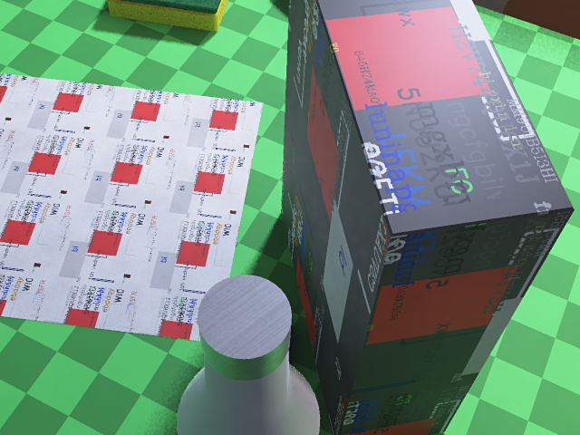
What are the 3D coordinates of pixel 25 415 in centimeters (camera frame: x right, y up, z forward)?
(-15.8, -11.9, 46.0)

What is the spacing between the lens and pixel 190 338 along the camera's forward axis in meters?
0.492

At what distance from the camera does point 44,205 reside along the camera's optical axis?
1.793 ft

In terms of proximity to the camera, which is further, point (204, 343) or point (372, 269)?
point (372, 269)

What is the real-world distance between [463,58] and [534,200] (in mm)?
72

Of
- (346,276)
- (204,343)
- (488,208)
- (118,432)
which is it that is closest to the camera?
(204,343)

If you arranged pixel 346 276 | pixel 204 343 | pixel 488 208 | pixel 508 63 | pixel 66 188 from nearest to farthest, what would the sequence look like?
1. pixel 204 343
2. pixel 488 208
3. pixel 346 276
4. pixel 66 188
5. pixel 508 63

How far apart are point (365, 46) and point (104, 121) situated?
0.329m

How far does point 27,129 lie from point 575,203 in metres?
0.414

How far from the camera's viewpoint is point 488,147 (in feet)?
0.933

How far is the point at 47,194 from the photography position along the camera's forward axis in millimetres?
552

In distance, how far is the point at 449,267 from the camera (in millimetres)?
288

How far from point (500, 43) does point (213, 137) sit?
26.4 centimetres

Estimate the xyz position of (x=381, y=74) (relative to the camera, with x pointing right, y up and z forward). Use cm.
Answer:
(3.6, 5.7, 30.4)

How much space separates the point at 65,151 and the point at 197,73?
125 millimetres

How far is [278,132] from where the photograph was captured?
59.2 cm

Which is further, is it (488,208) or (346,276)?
(346,276)

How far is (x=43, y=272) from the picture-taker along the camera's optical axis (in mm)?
516

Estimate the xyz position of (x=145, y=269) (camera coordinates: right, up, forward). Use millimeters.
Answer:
(-98, -35, 519)

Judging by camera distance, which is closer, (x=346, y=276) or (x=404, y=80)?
(x=404, y=80)

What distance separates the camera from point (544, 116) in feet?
2.003

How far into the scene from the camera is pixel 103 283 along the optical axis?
20.17 inches

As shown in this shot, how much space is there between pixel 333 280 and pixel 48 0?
1.418ft
